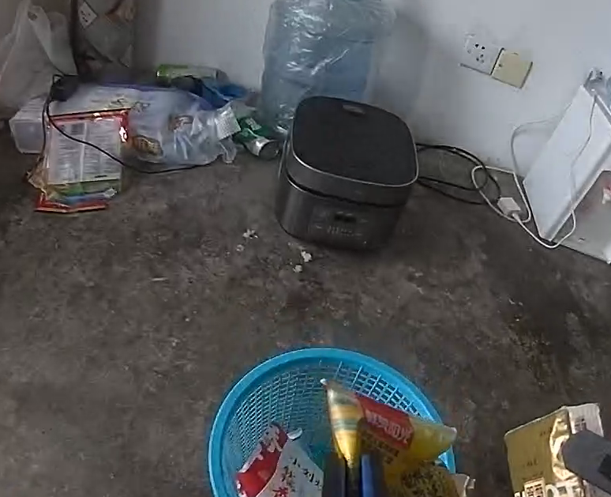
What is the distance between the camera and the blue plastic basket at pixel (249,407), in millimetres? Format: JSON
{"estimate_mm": 505}

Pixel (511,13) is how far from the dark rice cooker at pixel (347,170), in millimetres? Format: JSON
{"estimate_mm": 652}

